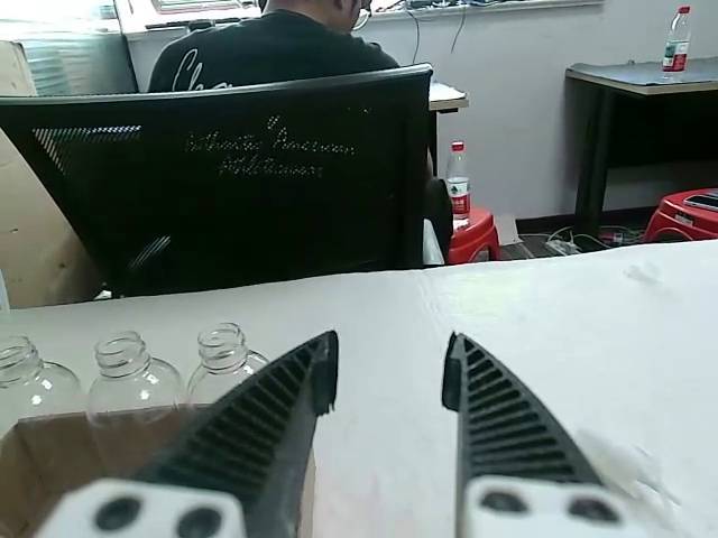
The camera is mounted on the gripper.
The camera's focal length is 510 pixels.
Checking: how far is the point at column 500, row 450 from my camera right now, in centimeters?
roughly 10.0 cm
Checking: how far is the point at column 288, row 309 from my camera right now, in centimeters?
roughly 48.0 cm
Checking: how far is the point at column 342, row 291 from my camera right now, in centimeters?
roughly 50.0 cm
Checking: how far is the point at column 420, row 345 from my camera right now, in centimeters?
roughly 41.2 cm
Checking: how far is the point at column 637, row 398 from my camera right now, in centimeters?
roughly 34.4 cm
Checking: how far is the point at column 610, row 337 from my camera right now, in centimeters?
roughly 40.5 cm
